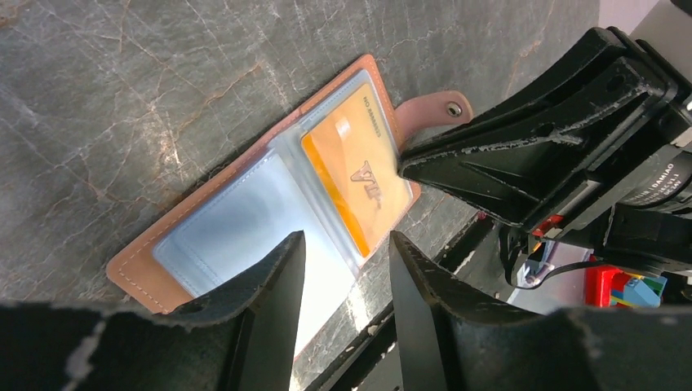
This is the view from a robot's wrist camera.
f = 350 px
When you look at this picture and think about how far things are from the camera, which would you say is nearer, point (x=109, y=149) or point (x=422, y=243)? Tell me briefly. Point (x=109, y=149) is closer.
distance from camera to point (x=467, y=61)? Tell me briefly. About 0.270 m from the camera.
Where along the depth axis is point (x=386, y=54), counting from the camera? Tell me briefly. Looks like 0.206 m.
What's the straight distance from point (x=109, y=149) over to point (x=526, y=163)? Tell me briefly. About 0.195 m.
how much farther is point (x=440, y=200) compared to point (x=134, y=164)
Tell me briefly. About 0.150 m further away.
Depth of point (x=526, y=163) from the viewer? Tell me briefly. Its depth is about 0.196 m.
